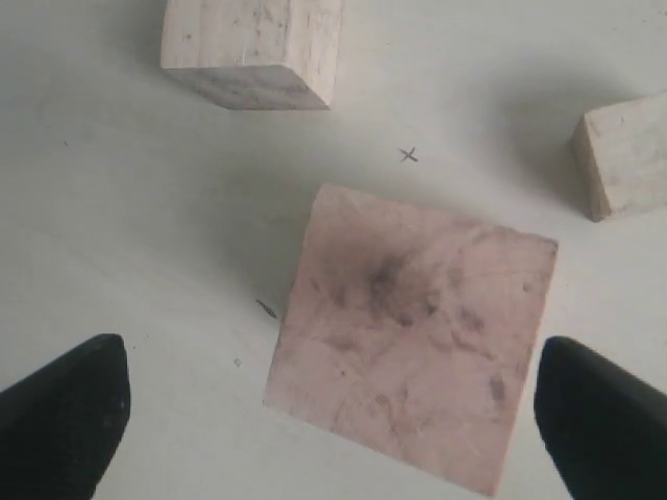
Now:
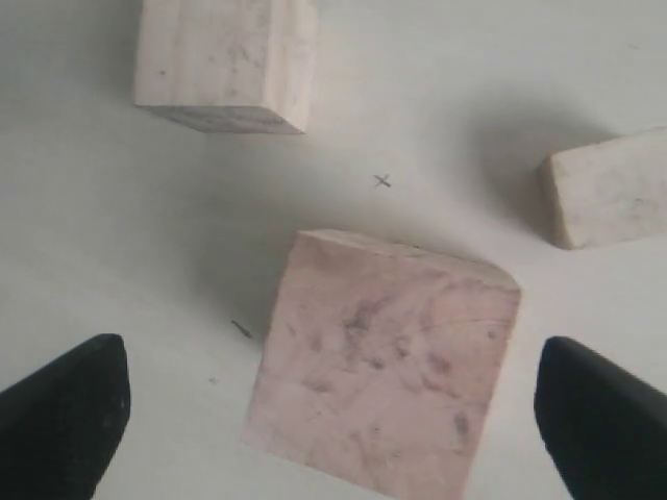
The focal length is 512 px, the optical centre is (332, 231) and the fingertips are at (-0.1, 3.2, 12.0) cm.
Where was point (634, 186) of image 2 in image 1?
out of view
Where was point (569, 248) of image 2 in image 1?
[608, 213]
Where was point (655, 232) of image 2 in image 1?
out of view
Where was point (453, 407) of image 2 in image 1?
[488, 369]
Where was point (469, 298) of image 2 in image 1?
[502, 248]
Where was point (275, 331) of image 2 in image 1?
[298, 287]
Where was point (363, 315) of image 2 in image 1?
[388, 268]
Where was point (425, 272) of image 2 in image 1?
[454, 221]
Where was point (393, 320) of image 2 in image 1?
[421, 273]
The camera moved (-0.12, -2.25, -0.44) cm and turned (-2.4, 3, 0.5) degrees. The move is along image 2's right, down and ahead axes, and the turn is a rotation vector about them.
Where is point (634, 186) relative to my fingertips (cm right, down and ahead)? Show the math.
Same point in image 1: out of view, so can't triangulate
Depth by eye ≈ 18.9 cm
Right of the camera ≈ 11.0 cm
Down from the camera ≈ -1.6 cm
Offset = (right, down, depth) - fingertips = (11.0, -1.6, 18.9) - (-0.1, 3.2, 12.0) = (11.1, -4.8, 6.9) cm
Is that point where the fingertips would close? no
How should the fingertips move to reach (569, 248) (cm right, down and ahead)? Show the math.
Same point in image 1: (608, 213)
Lens distortion: small
With the camera's turn undone = (608, 213) rotated by (2.4, -3, -0.5) degrees = (575, 190)
Disparity in y = 190 - 248 = -58 px
Pixels from centre = 190 - 231 = -41 px
Depth = (focal length × move down - pixels from centre × move ahead) / disparity = (512 × (-2.25) - (-41) × (-0.44)) / (-58) = (-1152 - 18.04) / (-58) = -1170.04 / (-58) = 20.2 cm
Right of the camera = (x - centre x) × depth / focal length = (569 - 332) × 20.2 / 512 = 9.4 cm
Down from the camera = (y - centre y) × depth / focal length = (248 - 231) × 20.2 / 512 = 0.7 cm
Offset = (right, down, depth) - fingertips = (9.4, 0.7, 20.2) - (-0.1, 3.2, 12.0) = (9.5, -2.5, 8.2) cm
Is that point where the fingertips would close? no
